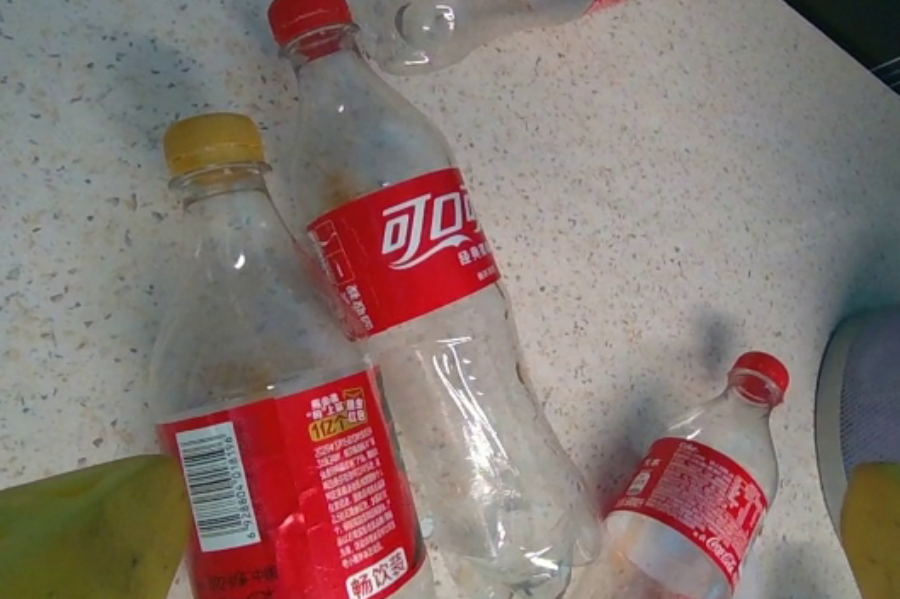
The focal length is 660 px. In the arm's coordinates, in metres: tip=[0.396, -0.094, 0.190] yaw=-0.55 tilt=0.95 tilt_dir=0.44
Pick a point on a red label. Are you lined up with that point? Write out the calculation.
Red label: pixel (305, 538)
Spot straight below the gripper: (264, 467)
Offset right in the image ≈ 0.013 m
Offset up in the image ≈ -0.019 m
Image right, in the arm's axes = (cos(yaw), sin(yaw)) = (cos(-0.55), sin(-0.55)) = (0.853, -0.523)
Image up, in the arm's axes = (-sin(yaw), cos(yaw)) = (0.523, 0.853)
Move = offset right * image right + offset up * image up = 0.013 * (0.853, -0.523) + (-0.019) * (0.523, 0.853) = (0.001, -0.023) m
Goal = tip + move = (0.396, -0.094) + (0.001, -0.023) = (0.397, -0.117) m
Length of the move = sqrt(0.001^2 + (-0.023)^2) = 0.023 m
Lined up (within 0.02 m)? 0.023 >= 0.02, so no
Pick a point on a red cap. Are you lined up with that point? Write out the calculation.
Red cap: pixel (308, 7)
Spot straight below the gripper: (264, 467)
Offset right in the image ≈ 0.005 m
Offset up in the image ≈ 0.159 m
Image right, in the arm's axes = (cos(yaw), sin(yaw)) = (cos(-0.55), sin(-0.55)) = (0.853, -0.523)
Image up, in the arm's axes = (-sin(yaw), cos(yaw)) = (0.523, 0.853)
Move = offset right * image right + offset up * image up = 0.005 * (0.853, -0.523) + 0.159 * (0.523, 0.853) = (0.087, 0.133) m
Goal = tip + move = (0.396, -0.094) + (0.087, 0.133) = (0.483, 0.039) m
Length of the move = sqrt(0.087^2 + 0.133^2) = 0.159 m
Lined up (within 0.02 m)? 0.159 >= 0.02, so no
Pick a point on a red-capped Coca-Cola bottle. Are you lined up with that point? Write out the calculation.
Red-capped Coca-Cola bottle: pixel (385, 211)
Spot straight below the gripper: (264, 467)
Offset right in the image ≈ 0.035 m
Offset up in the image ≈ 0.082 m
Image right, in the arm's axes = (cos(yaw), sin(yaw)) = (cos(-0.55), sin(-0.55)) = (0.853, -0.523)
Image up, in the arm's axes = (-sin(yaw), cos(yaw)) = (0.523, 0.853)
Move = offset right * image right + offset up * image up = 0.035 * (0.853, -0.523) + 0.082 * (0.523, 0.853) = (0.073, 0.052) m
Goal = tip + move = (0.396, -0.094) + (0.073, 0.052) = (0.469, -0.042) m
Length of the move = sqrt(0.073^2 + 0.052^2) = 0.090 m
Lined up (within 0.02 m)? 0.090 >= 0.02, so no
